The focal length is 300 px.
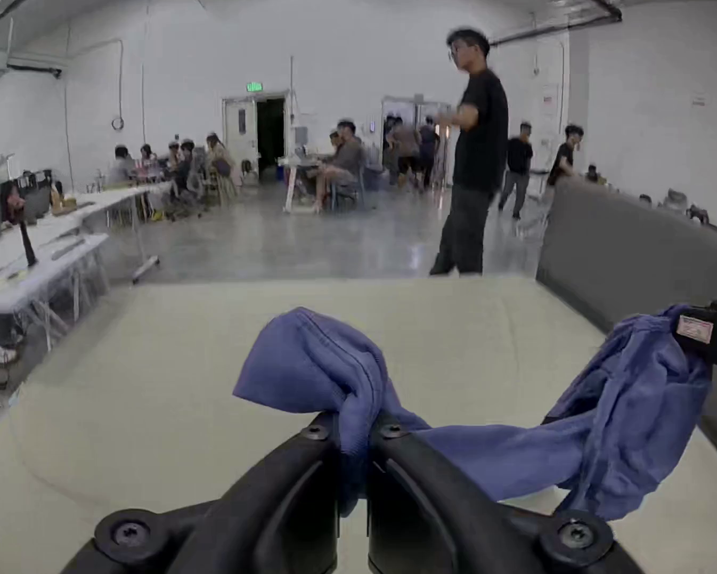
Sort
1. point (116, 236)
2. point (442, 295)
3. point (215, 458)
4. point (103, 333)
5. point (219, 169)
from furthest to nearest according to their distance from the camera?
point (219, 169) > point (116, 236) > point (442, 295) > point (103, 333) > point (215, 458)

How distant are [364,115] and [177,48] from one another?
4.621 meters

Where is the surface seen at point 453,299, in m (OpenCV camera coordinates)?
(0.358, 0.049, 1.114)

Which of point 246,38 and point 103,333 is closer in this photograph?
point 103,333

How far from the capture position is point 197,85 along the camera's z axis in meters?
5.014

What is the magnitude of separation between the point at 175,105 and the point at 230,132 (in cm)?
150.5

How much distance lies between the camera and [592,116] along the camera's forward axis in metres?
5.151

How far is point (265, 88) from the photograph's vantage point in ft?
17.641

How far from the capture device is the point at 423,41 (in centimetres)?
532.8

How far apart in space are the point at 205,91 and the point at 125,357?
6.781 meters

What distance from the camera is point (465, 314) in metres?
1.022

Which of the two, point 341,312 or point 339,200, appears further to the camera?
point 339,200

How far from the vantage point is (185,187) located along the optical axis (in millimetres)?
3747

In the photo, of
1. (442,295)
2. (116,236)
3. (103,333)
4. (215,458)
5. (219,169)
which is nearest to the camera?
(215,458)

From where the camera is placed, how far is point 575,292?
1.066m

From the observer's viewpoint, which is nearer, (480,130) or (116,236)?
(480,130)

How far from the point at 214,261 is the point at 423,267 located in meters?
1.920

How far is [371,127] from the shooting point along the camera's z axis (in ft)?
20.238

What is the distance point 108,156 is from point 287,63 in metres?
4.791

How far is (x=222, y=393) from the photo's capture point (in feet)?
2.159

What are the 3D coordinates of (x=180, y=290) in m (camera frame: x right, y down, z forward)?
(-0.719, 0.016, 1.095)

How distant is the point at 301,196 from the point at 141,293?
146.36 inches

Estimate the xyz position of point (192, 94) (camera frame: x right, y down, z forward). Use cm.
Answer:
(-361.0, -419.9, 507.3)
